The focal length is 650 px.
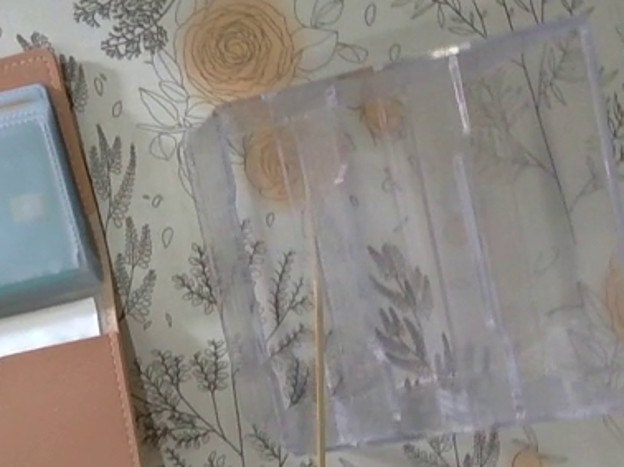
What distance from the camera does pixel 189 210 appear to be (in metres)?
0.229

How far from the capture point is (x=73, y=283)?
0.217m

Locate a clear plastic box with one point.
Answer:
[443, 278]

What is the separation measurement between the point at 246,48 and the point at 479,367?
0.139 meters

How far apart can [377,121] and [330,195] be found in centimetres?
3.0

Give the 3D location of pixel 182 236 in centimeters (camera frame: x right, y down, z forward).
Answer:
(-4.6, 0.1, 22.9)

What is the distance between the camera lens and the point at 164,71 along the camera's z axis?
8.94 inches

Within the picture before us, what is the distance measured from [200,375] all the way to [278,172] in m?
0.078

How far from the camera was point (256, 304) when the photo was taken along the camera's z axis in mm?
228

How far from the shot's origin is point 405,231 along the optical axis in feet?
0.746

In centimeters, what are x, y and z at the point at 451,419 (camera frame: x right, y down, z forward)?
(5.0, 6.7, 22.9)

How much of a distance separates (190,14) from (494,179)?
0.395 ft

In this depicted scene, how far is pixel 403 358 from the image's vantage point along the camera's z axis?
22.8 cm

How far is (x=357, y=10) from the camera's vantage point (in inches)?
8.88

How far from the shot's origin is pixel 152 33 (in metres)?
0.227
